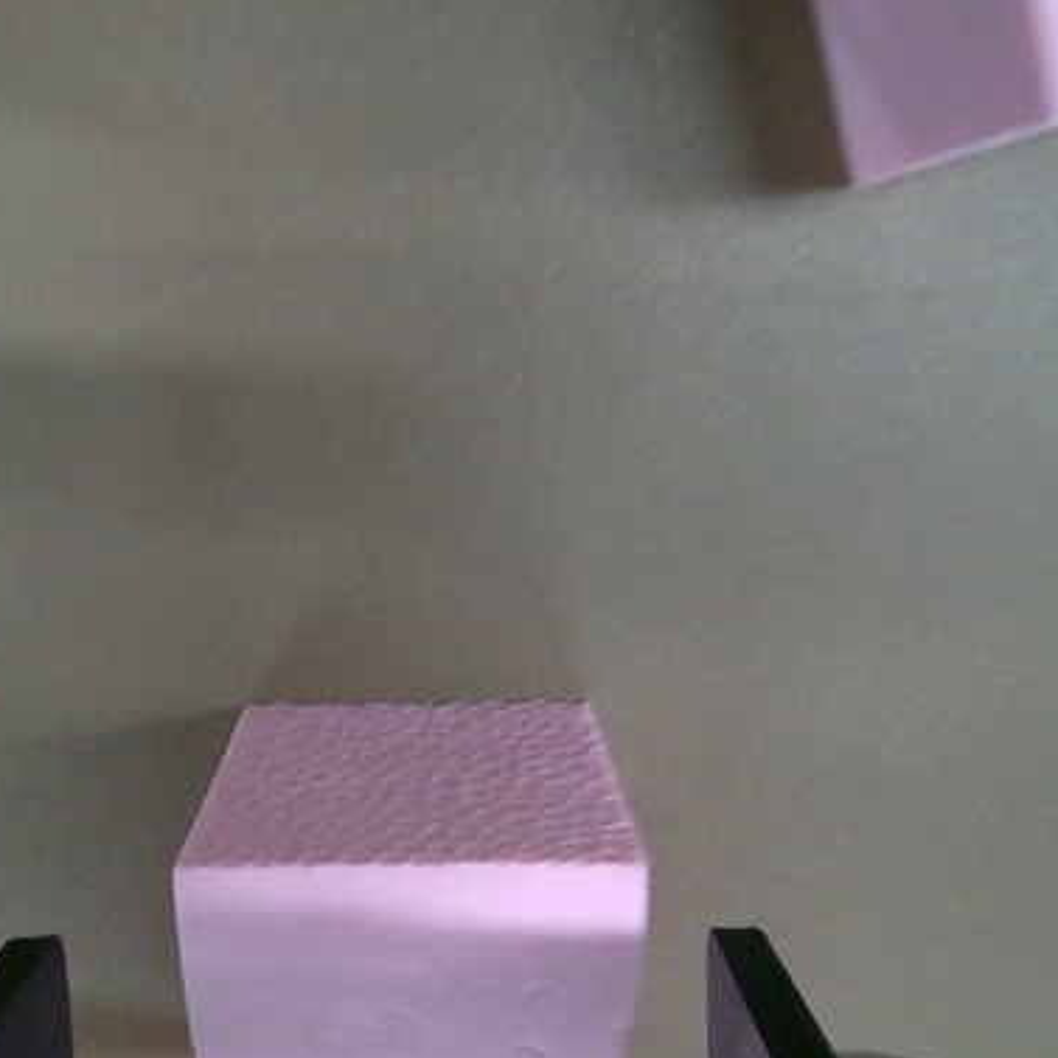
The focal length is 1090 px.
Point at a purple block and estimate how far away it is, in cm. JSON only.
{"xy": [413, 882], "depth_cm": 12.8}
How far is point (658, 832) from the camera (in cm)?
19.8
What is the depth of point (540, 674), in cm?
19.1
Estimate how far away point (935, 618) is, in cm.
18.9
